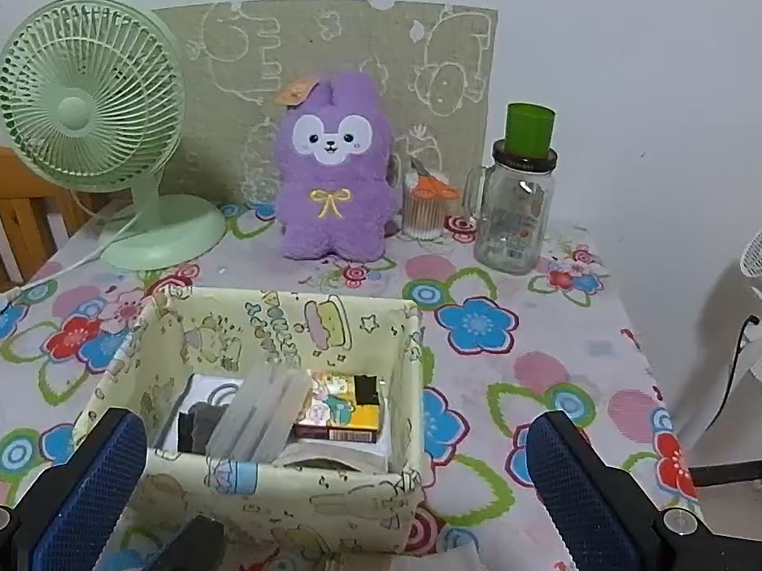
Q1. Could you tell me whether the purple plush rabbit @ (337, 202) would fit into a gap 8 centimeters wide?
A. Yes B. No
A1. B

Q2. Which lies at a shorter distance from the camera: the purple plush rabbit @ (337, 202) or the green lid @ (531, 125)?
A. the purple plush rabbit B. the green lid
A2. B

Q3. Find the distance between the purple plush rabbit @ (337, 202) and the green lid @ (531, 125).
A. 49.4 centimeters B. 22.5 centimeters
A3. B

